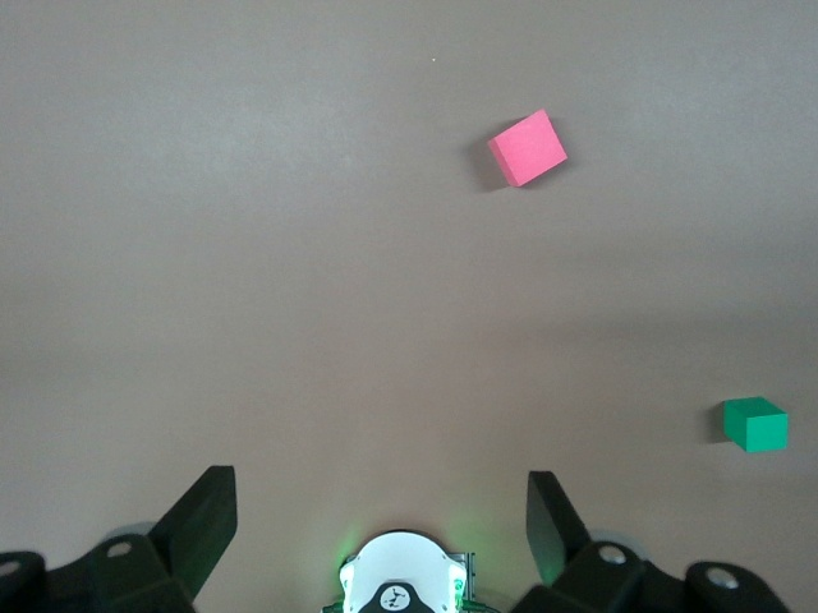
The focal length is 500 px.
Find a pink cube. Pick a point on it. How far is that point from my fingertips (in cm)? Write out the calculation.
Where the fingertips would meet: pixel (381, 499), depth ≈ 16.4 cm
Pink cube: pixel (527, 150), depth ≈ 53.1 cm
Forward = object depth - fingertip depth = 53.1 - 16.4 = 36.7 cm
Right of the fingertips ≈ 13.3 cm
Down from the fingertips ≈ -23.6 cm
Straight-line distance = √(forward² + right² + down²) = √(36.7² + 13.3² + (-23.6)²) = 45.6 cm
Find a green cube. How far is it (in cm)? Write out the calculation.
Pixel: (754, 420)
Edges: (756, 397), (756, 451)
Apparent size = 451 - 397 = 54 px
Physical size ≈ 7.1 cm
Depth = focal length · physical size / apparent size = 500 · 7.1 / 54 = 65.7 cm
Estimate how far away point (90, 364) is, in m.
0.68
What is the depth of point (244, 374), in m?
0.67
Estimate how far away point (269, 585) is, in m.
0.76
